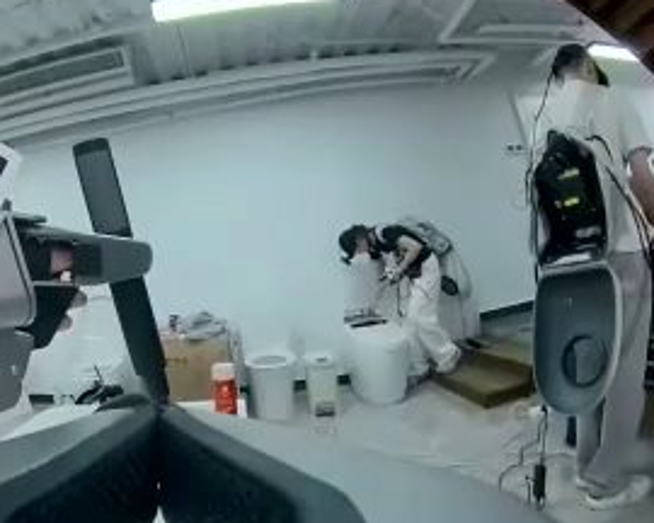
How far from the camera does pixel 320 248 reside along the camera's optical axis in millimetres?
4243

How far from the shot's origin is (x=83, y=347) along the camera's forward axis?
3178 millimetres

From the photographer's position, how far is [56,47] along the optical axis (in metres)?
2.237

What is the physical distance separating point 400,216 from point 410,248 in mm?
793

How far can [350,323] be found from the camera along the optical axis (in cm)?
424.0

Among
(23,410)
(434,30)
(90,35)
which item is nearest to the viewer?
(90,35)

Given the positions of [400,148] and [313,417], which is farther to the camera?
[400,148]

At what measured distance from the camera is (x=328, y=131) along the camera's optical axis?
432.9 cm

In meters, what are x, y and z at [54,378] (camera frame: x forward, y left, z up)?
(3.350, 2.903, -1.486)

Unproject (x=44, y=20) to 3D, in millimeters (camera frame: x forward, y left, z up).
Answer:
(2157, 2307, 2179)

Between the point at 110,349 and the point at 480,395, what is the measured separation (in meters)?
3.411

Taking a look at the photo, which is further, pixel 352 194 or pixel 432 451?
pixel 352 194

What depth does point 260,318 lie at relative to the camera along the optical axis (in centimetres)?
378.0

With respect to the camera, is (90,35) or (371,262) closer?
(90,35)

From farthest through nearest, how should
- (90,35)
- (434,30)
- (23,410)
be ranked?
(434,30), (23,410), (90,35)

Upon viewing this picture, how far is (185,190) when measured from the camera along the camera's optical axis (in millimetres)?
3840

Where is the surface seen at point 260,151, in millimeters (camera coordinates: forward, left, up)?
(4094, 701, 1247)

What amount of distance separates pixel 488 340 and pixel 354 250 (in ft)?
6.172

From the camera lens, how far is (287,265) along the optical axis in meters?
4.129

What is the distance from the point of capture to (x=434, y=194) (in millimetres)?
4681

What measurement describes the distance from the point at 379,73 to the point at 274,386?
362.1 cm

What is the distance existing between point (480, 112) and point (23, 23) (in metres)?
5.495

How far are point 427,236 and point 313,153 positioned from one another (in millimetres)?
1518
